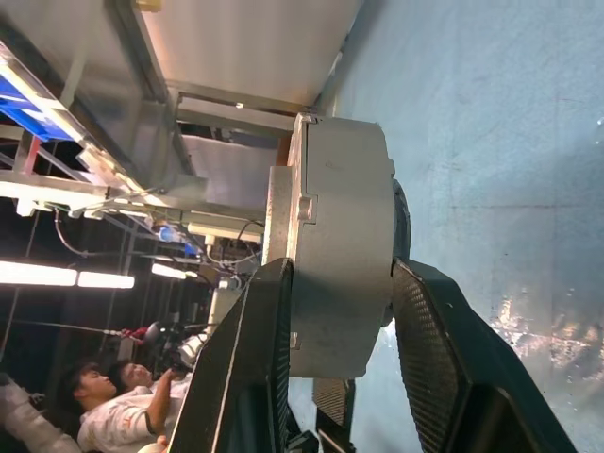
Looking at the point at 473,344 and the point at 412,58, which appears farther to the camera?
the point at 412,58

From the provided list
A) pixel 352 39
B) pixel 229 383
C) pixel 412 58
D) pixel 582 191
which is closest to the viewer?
pixel 229 383

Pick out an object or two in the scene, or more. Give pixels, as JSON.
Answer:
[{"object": "seated person", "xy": [108, 406]}]

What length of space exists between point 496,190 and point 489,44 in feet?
0.355

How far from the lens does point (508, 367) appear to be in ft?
0.202

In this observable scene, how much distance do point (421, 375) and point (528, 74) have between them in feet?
0.655

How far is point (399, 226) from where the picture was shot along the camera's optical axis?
0.103 meters

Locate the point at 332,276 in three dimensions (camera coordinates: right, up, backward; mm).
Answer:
(9, -13, -96)

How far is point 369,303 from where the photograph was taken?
0.099m

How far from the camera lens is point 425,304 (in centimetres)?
7.5

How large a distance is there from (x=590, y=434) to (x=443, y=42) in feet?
0.978

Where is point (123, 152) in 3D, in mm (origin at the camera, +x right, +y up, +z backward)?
(-336, 143, -709)

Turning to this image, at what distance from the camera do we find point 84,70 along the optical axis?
19.47 inches

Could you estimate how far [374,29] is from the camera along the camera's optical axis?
0.553 m

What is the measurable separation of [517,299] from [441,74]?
210 mm

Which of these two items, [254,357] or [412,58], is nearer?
[254,357]

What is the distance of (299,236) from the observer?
3.70 inches

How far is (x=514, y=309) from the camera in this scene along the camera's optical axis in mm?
182
